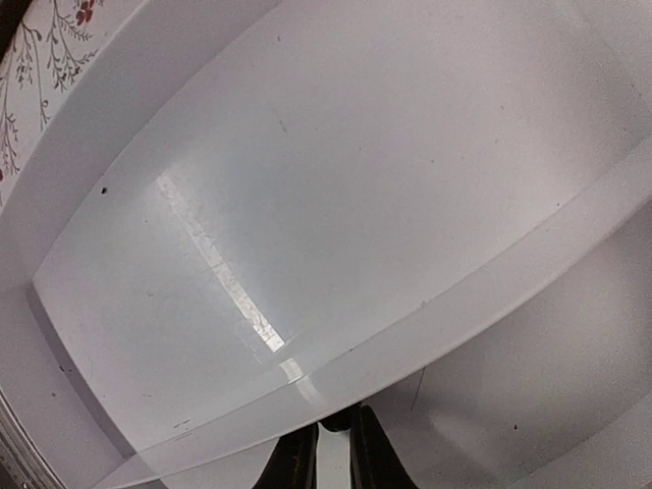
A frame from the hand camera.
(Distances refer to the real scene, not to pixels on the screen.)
distance the spot at column 326, row 267 and the spot at column 296, row 474
Answer: The actual distance between the spot at column 326, row 267 and the spot at column 296, row 474 is close to 5.5 centimeters.
Range to the spot at column 88, row 344?
Answer: The depth at the spot at column 88, row 344 is 12.2 centimeters.
Let me know whether the spot at column 485, row 263 is farther from the camera than 10 centimeters.
Answer: no
